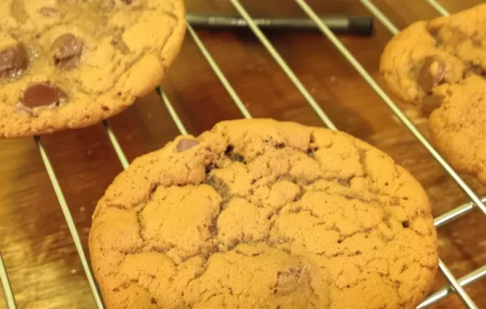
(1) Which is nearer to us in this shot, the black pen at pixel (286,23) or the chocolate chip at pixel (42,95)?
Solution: The chocolate chip
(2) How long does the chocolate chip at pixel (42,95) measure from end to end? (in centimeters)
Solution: 1.1 cm
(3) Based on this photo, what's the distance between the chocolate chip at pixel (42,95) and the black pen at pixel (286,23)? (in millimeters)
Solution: 91 mm
